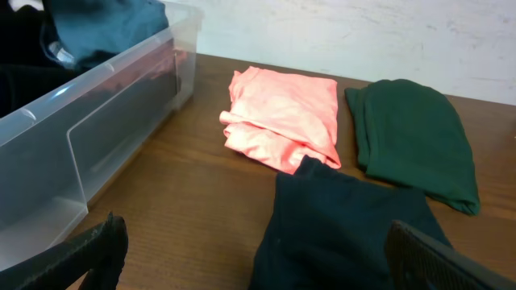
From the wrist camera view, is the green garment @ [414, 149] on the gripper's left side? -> no
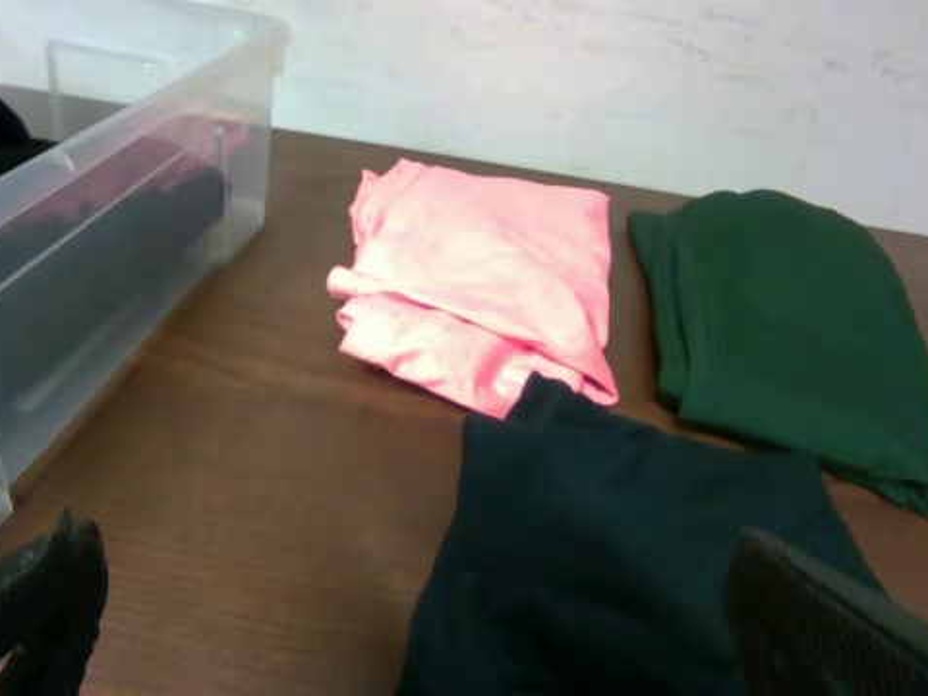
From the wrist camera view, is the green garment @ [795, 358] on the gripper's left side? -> no
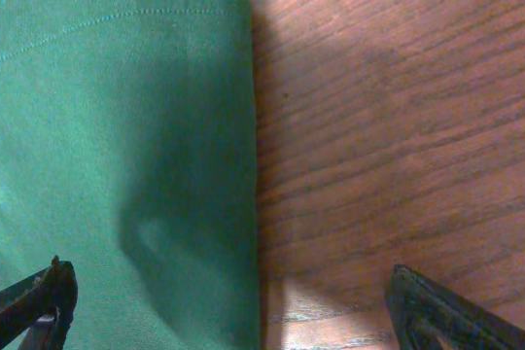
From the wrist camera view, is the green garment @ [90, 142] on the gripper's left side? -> yes
